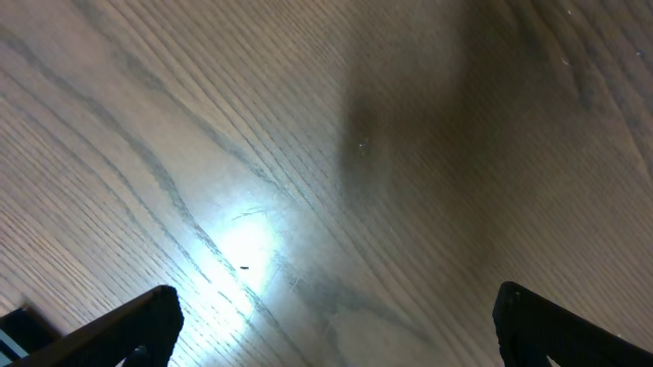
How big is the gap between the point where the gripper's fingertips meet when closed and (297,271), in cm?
14.7

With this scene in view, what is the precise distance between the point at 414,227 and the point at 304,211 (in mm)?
77

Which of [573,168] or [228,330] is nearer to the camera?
[573,168]

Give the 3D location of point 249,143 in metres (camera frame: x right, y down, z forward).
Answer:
(-0.054, -0.028, 0.227)

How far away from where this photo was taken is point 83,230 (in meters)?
0.240

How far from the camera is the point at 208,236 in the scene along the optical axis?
0.237 meters

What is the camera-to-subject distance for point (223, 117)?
0.739 feet

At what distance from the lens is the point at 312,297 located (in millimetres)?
239

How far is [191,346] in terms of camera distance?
0.816ft

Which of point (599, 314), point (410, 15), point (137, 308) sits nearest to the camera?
point (137, 308)

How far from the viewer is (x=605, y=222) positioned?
225mm

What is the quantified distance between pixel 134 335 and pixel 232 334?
0.624ft

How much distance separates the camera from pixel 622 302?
0.231m

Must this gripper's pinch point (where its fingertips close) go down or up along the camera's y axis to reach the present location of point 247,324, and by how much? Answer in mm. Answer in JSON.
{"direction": "down", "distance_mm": 70}

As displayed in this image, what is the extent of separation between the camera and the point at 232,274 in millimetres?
240

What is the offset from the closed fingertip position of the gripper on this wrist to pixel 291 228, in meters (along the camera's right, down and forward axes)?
(-0.025, -0.002, 0.138)

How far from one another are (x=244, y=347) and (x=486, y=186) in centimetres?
21.0

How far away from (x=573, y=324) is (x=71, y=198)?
0.291m

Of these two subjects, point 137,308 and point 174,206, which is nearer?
point 137,308

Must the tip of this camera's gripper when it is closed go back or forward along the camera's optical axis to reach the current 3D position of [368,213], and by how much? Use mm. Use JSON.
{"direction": "forward", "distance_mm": 135}

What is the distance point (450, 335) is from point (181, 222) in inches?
8.31

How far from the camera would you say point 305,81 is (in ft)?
0.721

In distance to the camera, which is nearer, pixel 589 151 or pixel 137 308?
pixel 137 308

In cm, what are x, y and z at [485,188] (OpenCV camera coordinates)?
(10.7, 0.2, 22.5)

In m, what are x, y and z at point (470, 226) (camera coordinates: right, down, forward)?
(0.099, 0.029, 0.228)

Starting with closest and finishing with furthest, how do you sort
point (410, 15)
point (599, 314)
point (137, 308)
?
point (137, 308), point (410, 15), point (599, 314)

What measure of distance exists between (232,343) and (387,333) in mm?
116
